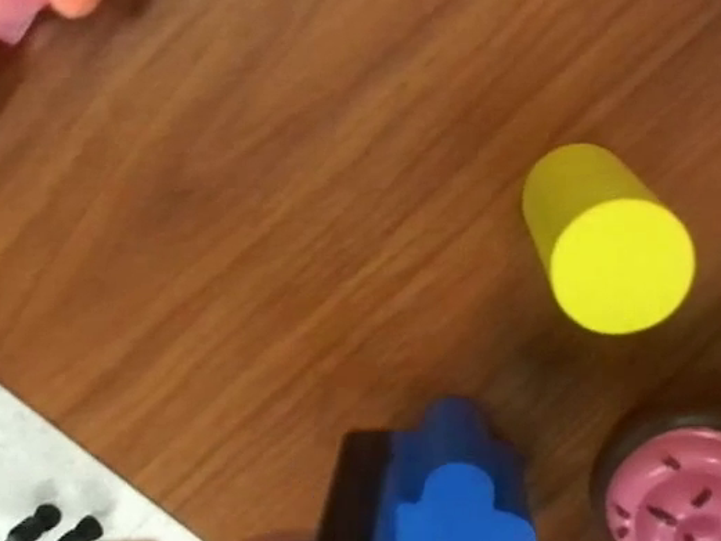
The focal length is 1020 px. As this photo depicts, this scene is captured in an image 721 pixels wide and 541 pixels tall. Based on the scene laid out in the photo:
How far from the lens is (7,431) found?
114.9cm

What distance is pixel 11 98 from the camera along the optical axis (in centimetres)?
27.0

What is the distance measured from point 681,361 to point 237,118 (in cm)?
13.7

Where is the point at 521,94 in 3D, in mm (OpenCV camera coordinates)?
(41, -45, 260)

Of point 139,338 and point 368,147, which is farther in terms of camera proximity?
point 139,338

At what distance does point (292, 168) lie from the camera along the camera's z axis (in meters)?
0.271

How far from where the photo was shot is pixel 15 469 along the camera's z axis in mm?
1163

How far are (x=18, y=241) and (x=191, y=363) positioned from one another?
0.054 meters

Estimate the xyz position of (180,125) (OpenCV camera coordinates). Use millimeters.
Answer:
(-45, -36, 269)

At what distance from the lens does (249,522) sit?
1.001 ft

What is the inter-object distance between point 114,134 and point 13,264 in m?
0.046

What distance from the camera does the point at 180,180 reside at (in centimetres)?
27.4

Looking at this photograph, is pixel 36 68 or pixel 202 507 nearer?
pixel 36 68

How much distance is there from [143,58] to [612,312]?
0.133 metres

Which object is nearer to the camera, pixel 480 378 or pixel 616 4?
pixel 616 4

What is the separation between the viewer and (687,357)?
0.278 metres

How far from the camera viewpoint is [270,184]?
27.2 cm
